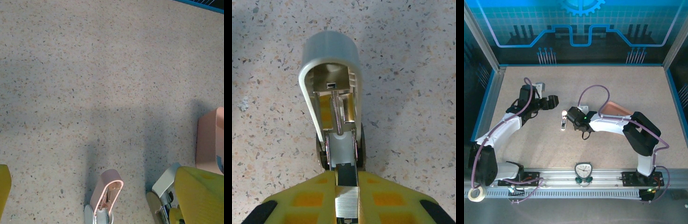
Would lining up on the salmon-pink tray @ (212,131) mean heading right? Answer yes or no.
Answer: yes
how far ahead of the gripper tips is the salmon-pink tray @ (212,131) along its axis
(Unit: centimeters)
Answer: ~20.8cm
